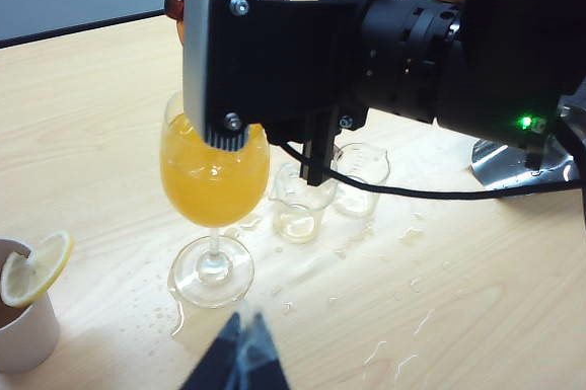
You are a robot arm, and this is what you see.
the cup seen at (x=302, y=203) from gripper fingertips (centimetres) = 40.7
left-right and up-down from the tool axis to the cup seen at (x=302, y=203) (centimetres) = 2.0 right, 21.6 down
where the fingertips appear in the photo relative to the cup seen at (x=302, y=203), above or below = below
